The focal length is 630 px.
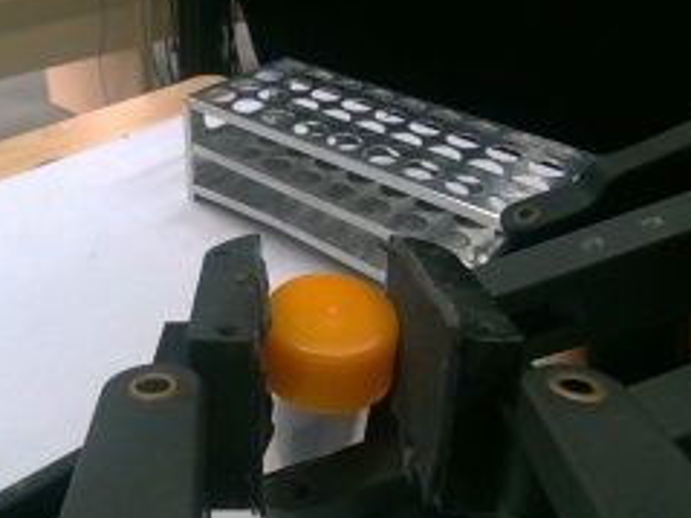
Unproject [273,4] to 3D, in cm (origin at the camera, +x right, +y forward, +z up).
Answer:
(-16.7, 143.1, 57.6)

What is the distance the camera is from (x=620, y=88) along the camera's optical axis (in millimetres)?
993

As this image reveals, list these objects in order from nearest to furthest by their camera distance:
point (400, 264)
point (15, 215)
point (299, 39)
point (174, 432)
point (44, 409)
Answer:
point (174, 432)
point (400, 264)
point (44, 409)
point (15, 215)
point (299, 39)

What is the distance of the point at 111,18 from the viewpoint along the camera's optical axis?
1629 mm

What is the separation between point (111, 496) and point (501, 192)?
28.0 centimetres

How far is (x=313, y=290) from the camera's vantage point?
99 mm

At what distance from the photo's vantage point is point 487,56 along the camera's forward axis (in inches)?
44.17

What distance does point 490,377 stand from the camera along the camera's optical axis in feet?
0.26

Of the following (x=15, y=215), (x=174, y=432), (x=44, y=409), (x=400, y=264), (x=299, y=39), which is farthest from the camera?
(x=299, y=39)

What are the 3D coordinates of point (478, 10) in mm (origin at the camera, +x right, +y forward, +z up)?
(216, 1095, 412)

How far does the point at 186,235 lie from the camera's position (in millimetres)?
383

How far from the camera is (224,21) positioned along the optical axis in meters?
1.49

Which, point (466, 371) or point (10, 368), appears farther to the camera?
point (10, 368)

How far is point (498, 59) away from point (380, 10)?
267 millimetres

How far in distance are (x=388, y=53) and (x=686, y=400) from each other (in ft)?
4.08

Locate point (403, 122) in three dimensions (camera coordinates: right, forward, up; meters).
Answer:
(0.031, 0.368, 0.077)

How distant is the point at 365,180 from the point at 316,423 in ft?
0.88

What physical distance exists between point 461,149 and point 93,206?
0.763 feet

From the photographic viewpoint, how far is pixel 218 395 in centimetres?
7.6

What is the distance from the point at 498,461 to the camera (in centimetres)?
8.0

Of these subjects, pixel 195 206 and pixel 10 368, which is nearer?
pixel 10 368

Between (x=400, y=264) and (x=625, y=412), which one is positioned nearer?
(x=625, y=412)
